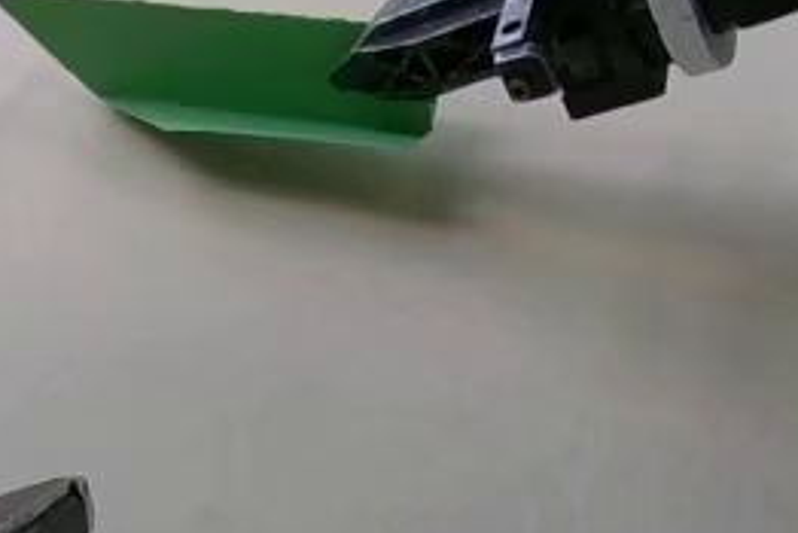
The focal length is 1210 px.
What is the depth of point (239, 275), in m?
0.356
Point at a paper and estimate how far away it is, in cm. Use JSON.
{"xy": [196, 68], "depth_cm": 38.7}
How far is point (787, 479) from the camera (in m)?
0.307
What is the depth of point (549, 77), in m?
0.336
